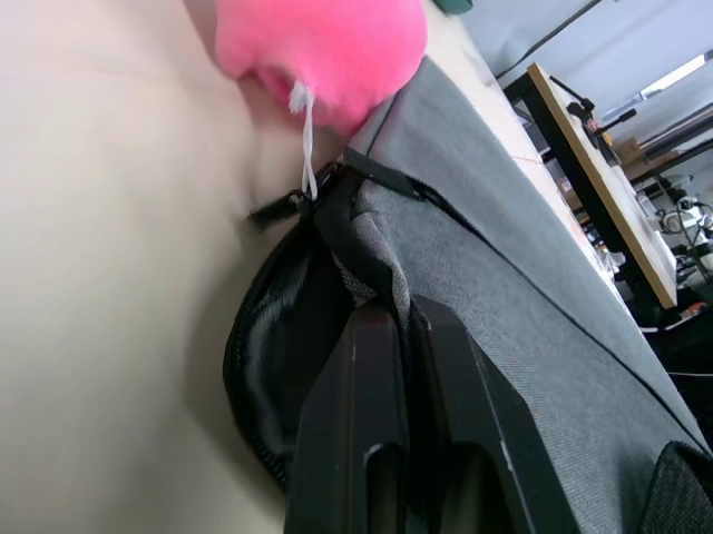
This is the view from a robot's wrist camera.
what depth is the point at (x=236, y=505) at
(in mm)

About 96 millimetres

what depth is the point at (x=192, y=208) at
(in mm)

About 131 millimetres

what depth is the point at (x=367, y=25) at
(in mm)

About 161 millimetres

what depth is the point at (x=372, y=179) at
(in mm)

About 134 millimetres

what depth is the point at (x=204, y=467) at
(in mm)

About 96 millimetres

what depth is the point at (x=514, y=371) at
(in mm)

About 120 millimetres

